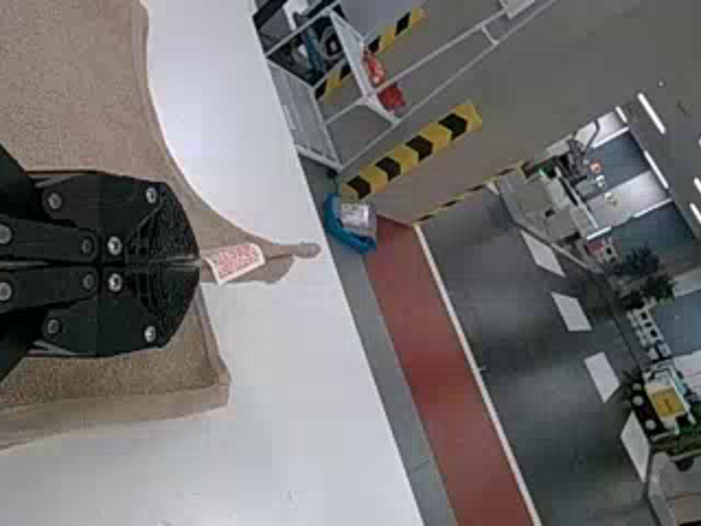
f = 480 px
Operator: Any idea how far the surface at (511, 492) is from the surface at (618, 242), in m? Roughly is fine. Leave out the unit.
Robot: 11.5
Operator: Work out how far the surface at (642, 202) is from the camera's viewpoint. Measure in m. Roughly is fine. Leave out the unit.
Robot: 11.3
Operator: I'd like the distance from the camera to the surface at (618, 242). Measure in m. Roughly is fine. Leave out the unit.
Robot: 12.1
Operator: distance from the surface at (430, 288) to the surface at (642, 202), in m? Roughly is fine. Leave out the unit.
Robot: 10.8
